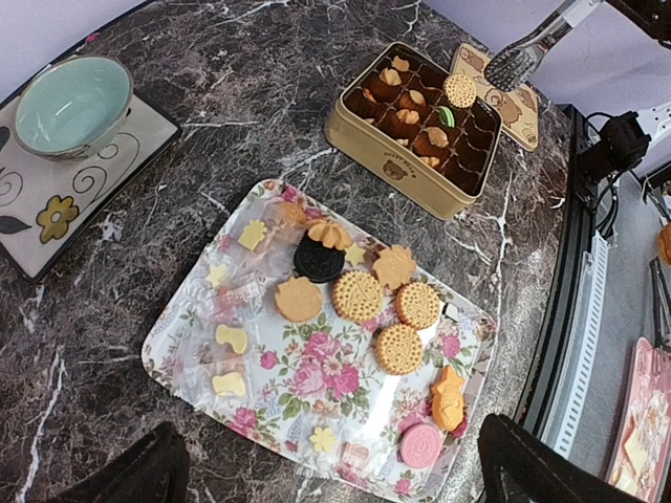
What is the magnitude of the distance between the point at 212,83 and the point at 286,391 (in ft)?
1.12

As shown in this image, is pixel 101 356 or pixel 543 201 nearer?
pixel 101 356

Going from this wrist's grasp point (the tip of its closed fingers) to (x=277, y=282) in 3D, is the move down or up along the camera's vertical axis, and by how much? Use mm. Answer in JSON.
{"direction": "up", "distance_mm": 29}

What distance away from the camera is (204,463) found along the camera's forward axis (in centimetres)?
24.9

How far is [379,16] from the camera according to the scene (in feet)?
1.72

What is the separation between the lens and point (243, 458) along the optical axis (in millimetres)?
260

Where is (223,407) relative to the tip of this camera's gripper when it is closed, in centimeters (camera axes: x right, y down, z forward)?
(-8.4, 6.8, 16.8)

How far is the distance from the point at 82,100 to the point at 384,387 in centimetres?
40.1

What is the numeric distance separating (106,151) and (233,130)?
0.447ft

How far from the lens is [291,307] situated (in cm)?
29.6

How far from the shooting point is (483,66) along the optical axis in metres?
0.55

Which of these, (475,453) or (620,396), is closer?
(475,453)

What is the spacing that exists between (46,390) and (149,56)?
1.273 ft

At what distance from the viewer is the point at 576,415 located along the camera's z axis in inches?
14.42

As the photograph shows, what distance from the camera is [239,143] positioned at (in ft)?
1.18

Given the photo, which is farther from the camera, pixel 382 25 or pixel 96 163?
pixel 382 25

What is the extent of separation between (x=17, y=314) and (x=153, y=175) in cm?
18.9

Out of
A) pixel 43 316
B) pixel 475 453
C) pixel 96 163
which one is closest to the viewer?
pixel 43 316

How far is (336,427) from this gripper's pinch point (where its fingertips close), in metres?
0.21

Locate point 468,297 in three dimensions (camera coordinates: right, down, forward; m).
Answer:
(0.156, 0.048, 0.376)

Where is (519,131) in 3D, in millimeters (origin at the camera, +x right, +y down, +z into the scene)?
(314, -198, 507)

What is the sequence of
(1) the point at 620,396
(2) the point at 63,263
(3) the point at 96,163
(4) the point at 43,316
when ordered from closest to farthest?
1. (4) the point at 43,316
2. (2) the point at 63,263
3. (3) the point at 96,163
4. (1) the point at 620,396

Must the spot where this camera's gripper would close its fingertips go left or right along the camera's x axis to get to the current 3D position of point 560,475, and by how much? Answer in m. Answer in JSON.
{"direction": "right", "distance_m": 0.047}

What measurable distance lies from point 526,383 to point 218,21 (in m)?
0.62

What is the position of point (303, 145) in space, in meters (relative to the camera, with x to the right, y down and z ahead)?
(-0.025, -0.118, 0.380)

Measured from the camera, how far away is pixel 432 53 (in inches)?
20.67

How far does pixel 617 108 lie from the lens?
591mm
